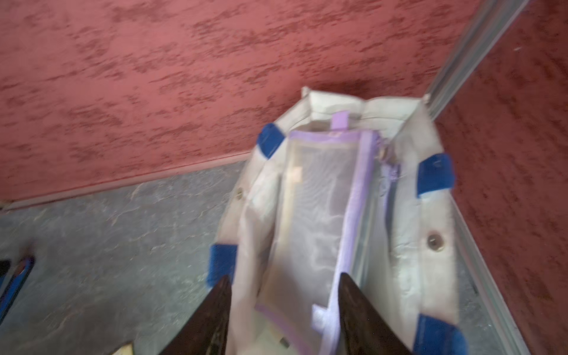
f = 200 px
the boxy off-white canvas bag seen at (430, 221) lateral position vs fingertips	0.15 m to the right.
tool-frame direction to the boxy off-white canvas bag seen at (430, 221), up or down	Down.
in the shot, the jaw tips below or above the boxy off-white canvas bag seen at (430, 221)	Below.
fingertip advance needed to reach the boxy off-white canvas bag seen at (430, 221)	0.09 m.
